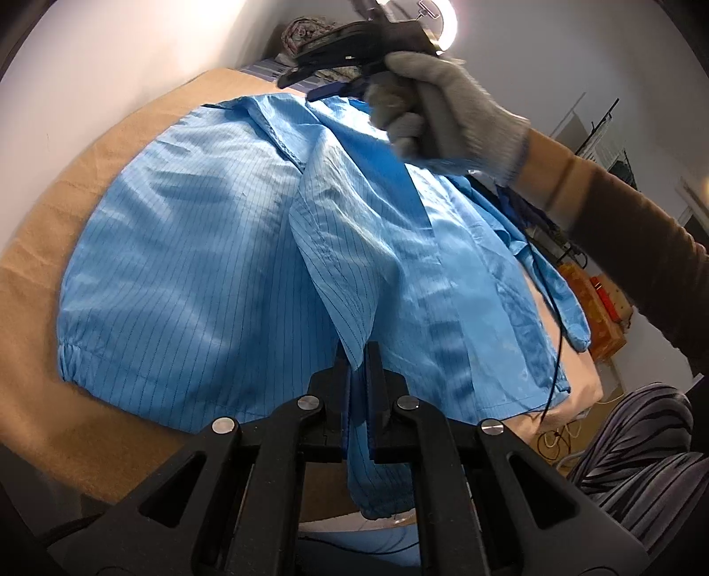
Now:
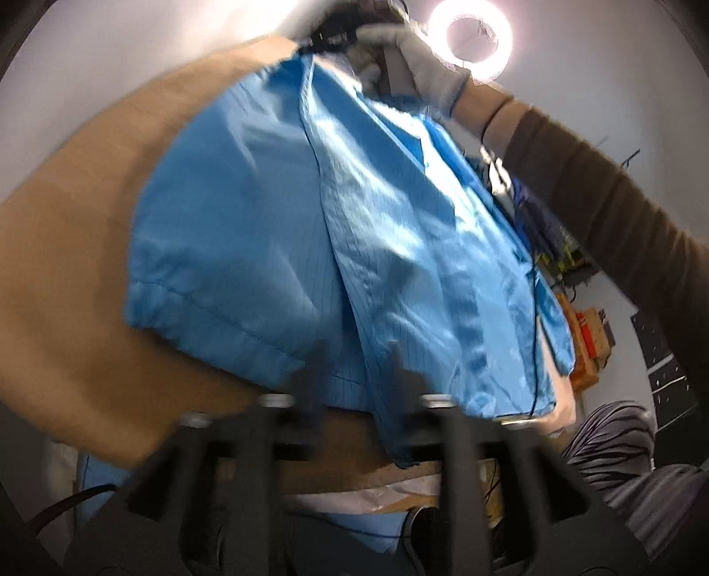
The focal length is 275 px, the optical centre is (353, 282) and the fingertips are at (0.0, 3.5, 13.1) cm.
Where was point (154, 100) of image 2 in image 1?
[85, 171]
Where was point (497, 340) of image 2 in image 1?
[483, 335]
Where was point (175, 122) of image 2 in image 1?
[102, 189]
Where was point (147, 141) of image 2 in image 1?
[78, 214]
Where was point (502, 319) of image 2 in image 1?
[489, 310]
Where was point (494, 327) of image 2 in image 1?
[478, 321]
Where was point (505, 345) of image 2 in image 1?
[496, 338]
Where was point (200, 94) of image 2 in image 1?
[126, 152]
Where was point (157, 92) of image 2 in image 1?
[88, 161]
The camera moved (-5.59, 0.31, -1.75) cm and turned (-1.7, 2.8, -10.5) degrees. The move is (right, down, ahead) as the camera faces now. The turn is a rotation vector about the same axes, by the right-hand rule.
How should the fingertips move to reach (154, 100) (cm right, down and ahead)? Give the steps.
Match in image 1: (85, 171)
Lens distortion: too large to triangulate
Estimated depth: about 13.0 cm
Right of the camera: about -15.0 cm
Down from the camera: about -13.7 cm
Offset = (right, down, depth) - fingertips = (-15.0, -13.7, 13.0) - (0.0, 3.5, 13.1) = (-15.0, -17.2, -0.1) cm
Between the fingers? no
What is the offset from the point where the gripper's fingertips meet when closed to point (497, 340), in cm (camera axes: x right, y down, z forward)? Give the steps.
Match in image 1: (483, 335)
Lens distortion: too large to triangulate
Estimated depth: about 25.9 cm
Right of the camera: about 15.4 cm
Down from the camera: about 6.2 cm
Offset = (right, down, depth) - fingertips = (15.4, 6.2, 25.9) - (0.0, 3.5, 13.1) = (15.4, 2.7, 12.8) cm
Between the fingers? no
